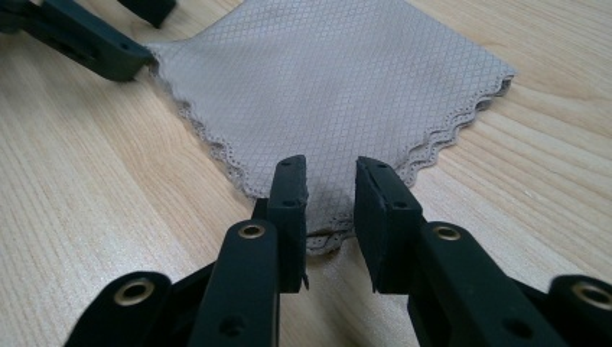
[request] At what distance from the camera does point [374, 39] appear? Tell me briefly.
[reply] 0.151 m from the camera.
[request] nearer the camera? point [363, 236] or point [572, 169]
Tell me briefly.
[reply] Point [363, 236] is the nearer one.
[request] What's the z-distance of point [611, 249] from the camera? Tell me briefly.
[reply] Close to 0.104 m.
